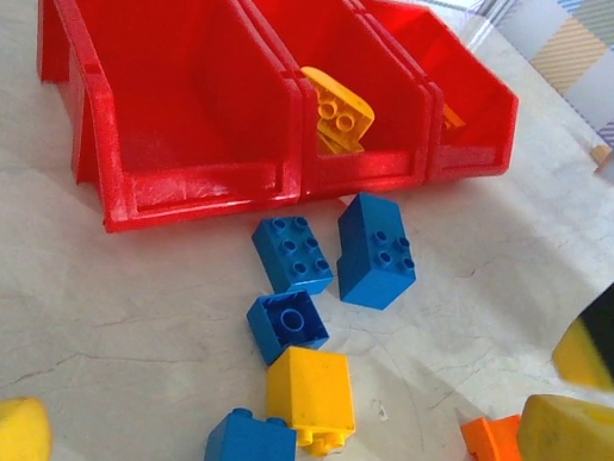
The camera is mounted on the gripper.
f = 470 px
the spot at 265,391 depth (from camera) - 24 centimeters
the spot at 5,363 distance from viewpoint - 19 centimeters
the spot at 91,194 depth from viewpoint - 26 centimeters
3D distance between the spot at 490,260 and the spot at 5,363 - 35 centimeters
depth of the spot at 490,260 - 40 centimeters
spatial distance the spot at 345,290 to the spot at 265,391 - 9 centimeters
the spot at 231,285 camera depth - 27 centimeters
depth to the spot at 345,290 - 29 centimeters
